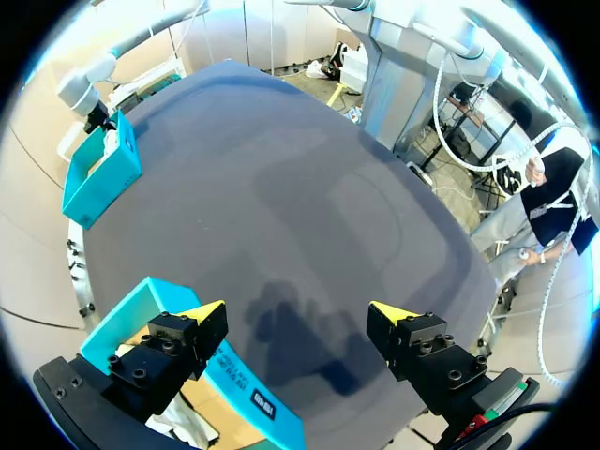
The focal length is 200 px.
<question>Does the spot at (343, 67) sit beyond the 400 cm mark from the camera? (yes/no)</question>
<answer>No</answer>
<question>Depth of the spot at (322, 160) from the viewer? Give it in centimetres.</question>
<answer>49.2</answer>
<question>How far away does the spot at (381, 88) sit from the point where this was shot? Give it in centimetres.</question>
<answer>63.1</answer>
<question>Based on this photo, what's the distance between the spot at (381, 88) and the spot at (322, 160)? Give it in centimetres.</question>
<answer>52.9</answer>
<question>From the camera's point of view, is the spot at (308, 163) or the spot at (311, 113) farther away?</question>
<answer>spot at (311, 113)</answer>
